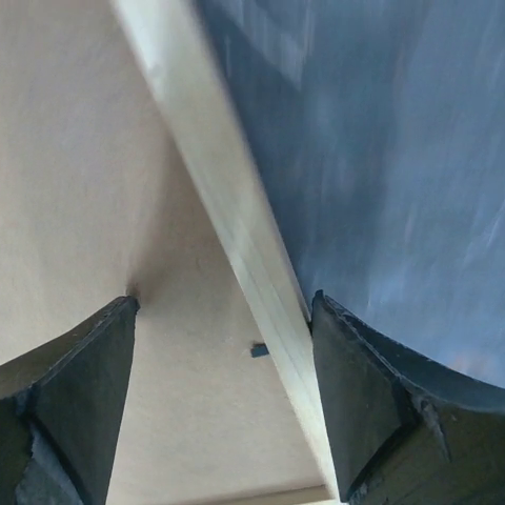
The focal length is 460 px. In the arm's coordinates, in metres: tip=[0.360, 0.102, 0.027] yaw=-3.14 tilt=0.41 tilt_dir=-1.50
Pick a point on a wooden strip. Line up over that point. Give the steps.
Wooden strip: at (161, 26)
Spot straight below the gripper: (222, 281)
Gap right in the picture ~ -0.016 m
Gap up in the picture ~ 0.082 m
Picture right, in the arm's axes = (cos(yaw), sin(yaw)) = (cos(-3.14), sin(-3.14)) = (-1.000, -0.002)
Picture up, in the arm's axes = (-sin(yaw), cos(yaw)) = (0.002, -1.000)
Move = gap right * picture right + gap up * picture up = -0.016 * (-1.000, -0.002) + 0.082 * (0.002, -1.000) = (0.016, -0.082) m
New position = tip + move = (0.360, 0.102) + (0.016, -0.082) = (0.376, 0.020) m
Length of the move = sqrt(0.016**2 + (-0.082)**2) = 0.084 m
Already lined up (within 0.02 m)? 0.084 >= 0.02, so no
